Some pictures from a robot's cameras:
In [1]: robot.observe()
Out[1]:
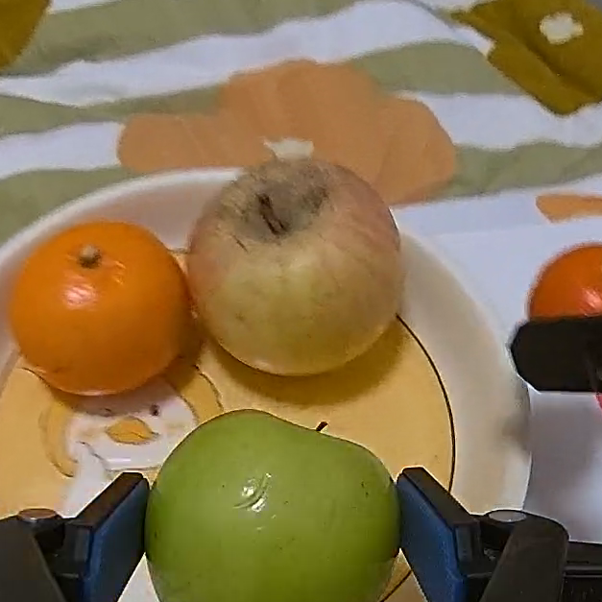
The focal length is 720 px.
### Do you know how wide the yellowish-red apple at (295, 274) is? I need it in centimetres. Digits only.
6.9

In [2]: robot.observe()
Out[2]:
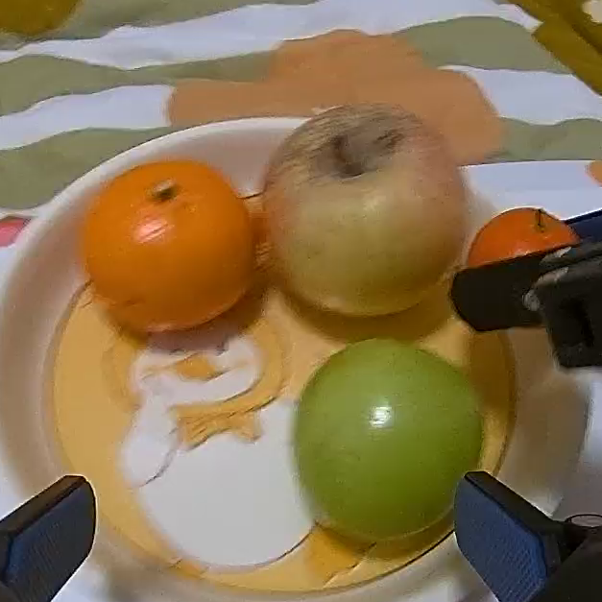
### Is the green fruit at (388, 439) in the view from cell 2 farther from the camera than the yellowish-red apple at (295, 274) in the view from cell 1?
no

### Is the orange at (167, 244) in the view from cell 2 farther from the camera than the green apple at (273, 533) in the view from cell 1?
yes

